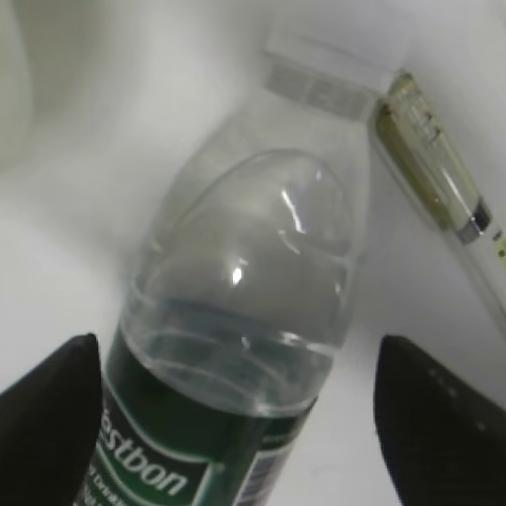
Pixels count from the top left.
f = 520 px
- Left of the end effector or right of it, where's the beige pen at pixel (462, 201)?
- right
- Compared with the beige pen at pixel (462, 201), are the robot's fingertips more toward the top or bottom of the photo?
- bottom
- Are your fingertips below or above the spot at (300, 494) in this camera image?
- above
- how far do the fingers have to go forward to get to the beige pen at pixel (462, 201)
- approximately 45 millimeters
